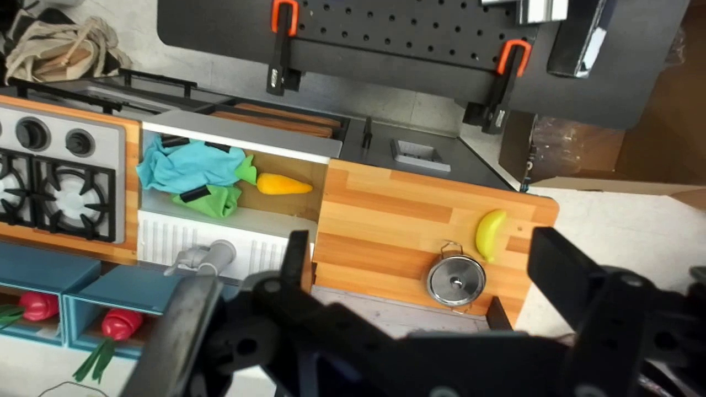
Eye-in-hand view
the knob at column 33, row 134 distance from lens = 27 inches
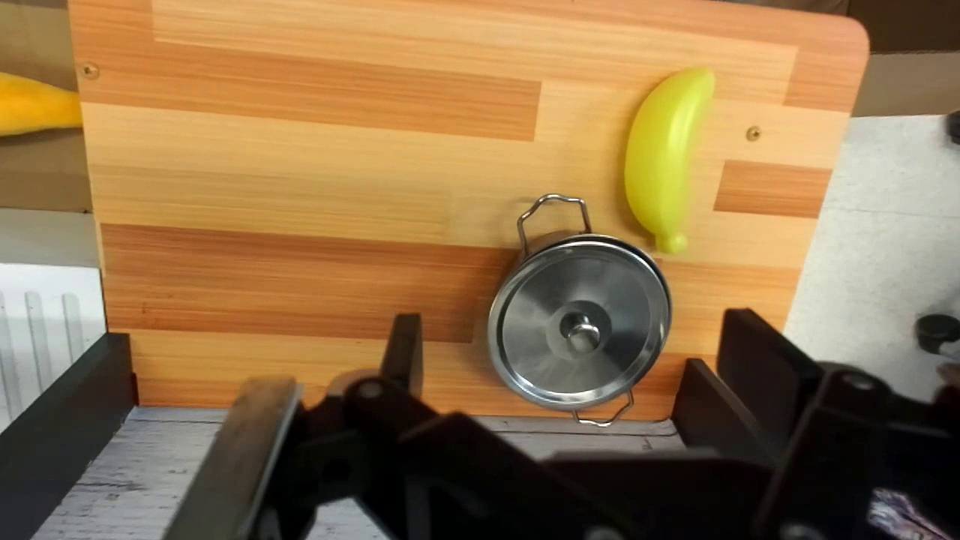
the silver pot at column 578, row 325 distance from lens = 12 inches
